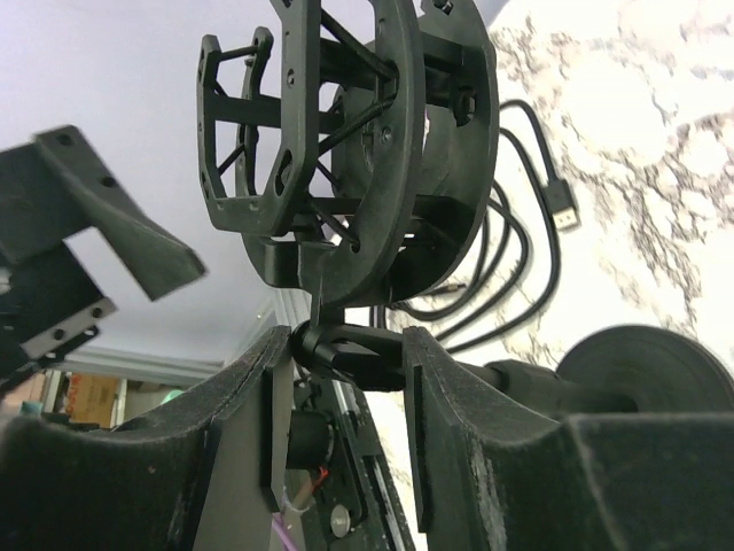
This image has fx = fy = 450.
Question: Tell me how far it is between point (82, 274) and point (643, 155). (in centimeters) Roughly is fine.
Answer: They're about 37 cm apart.

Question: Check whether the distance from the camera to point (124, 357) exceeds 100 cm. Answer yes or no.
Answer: No

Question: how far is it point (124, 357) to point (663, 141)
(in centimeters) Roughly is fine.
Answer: About 76 cm apart.

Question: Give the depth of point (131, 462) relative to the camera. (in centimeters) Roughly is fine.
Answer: Its depth is about 4 cm.

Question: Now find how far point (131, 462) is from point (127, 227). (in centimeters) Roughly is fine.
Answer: Around 19 cm.

